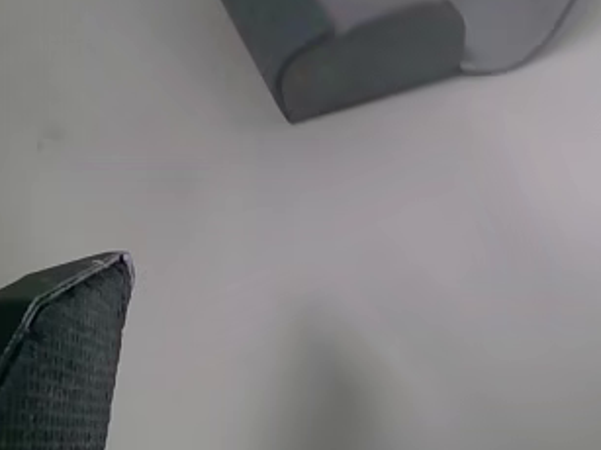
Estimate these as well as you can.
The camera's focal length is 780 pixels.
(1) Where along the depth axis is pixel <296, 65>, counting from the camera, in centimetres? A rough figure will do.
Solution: 21 cm
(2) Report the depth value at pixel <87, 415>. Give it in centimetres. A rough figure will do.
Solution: 8 cm
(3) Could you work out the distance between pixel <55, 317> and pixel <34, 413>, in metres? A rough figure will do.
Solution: 0.01 m
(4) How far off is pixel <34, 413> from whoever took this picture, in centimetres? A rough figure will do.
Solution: 7 cm
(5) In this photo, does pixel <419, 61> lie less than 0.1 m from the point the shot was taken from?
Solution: no
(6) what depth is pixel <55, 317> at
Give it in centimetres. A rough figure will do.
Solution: 8 cm
